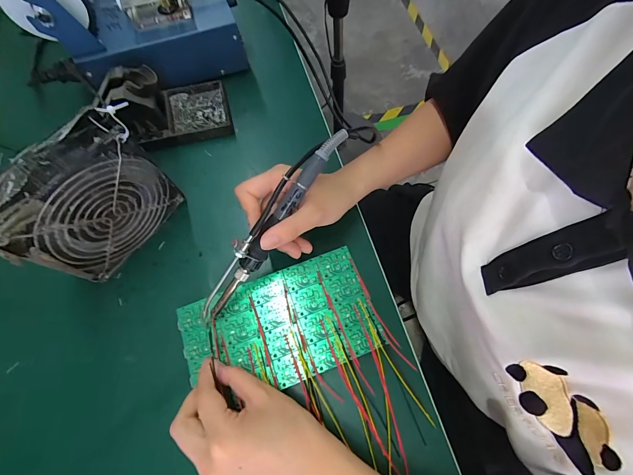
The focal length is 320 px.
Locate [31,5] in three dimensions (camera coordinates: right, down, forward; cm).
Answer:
(-26.2, -21.4, 30.0)

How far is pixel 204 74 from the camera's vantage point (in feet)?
1.342

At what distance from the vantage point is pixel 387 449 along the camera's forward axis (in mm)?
267

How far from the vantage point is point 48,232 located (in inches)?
9.85

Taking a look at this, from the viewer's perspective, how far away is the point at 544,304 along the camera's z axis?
0.639 ft

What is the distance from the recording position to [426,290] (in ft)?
1.192

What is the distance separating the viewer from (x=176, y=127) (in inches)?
15.42

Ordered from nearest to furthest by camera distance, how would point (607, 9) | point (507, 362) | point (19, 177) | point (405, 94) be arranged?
point (607, 9) < point (507, 362) < point (19, 177) < point (405, 94)

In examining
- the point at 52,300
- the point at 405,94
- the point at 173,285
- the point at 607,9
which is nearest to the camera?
the point at 607,9

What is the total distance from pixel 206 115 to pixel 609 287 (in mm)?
416

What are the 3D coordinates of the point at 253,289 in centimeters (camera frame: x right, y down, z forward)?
(-6.1, 5.1, 31.3)

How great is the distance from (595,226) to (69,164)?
34.9 centimetres

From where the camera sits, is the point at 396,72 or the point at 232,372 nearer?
the point at 232,372

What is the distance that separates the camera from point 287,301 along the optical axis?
0.308m

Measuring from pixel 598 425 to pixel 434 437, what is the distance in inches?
5.45

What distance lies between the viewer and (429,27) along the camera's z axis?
5.087 ft

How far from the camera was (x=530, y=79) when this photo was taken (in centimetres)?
20.6

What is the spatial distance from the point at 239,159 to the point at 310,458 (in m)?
0.307

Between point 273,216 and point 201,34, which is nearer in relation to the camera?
point 273,216

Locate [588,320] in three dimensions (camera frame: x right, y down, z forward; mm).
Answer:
(156, 48, 173)

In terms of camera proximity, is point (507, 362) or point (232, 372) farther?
point (232, 372)

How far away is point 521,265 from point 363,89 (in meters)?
1.364

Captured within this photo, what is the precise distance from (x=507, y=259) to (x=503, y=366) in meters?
0.075
